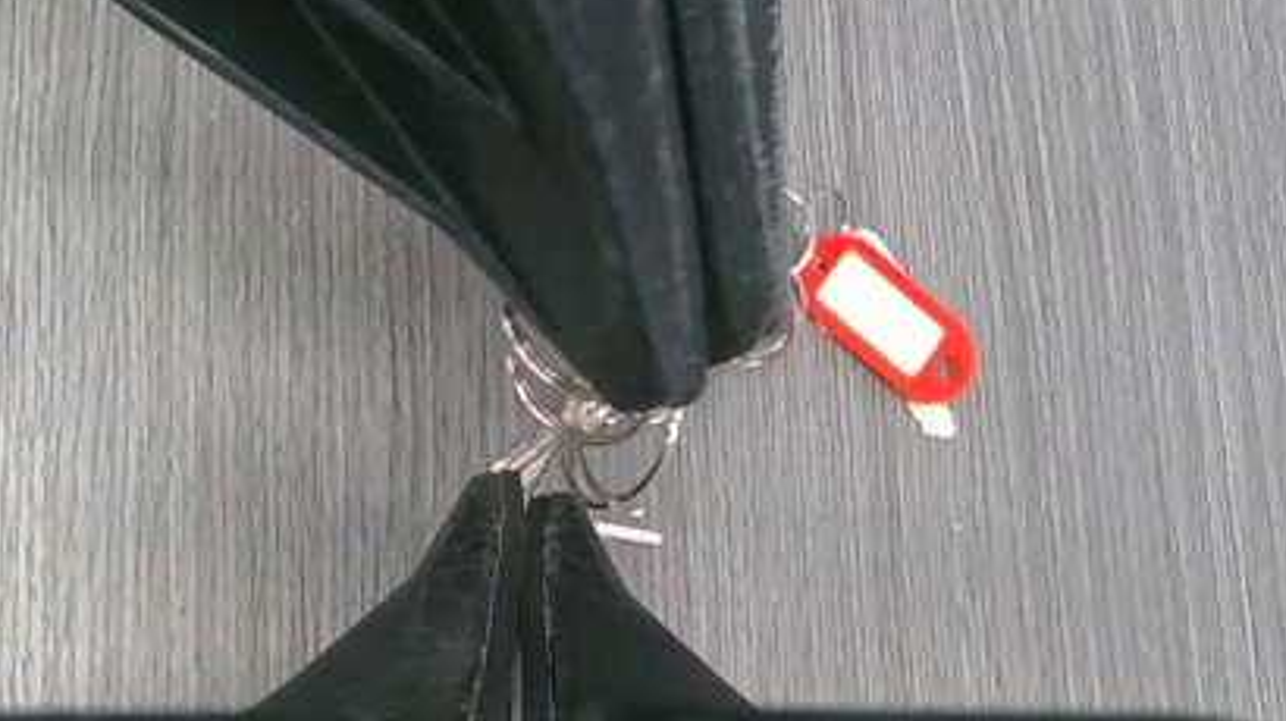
Q: Along its longest axis, how long is the red tag at (873, 311)?
A: 4.7 cm.
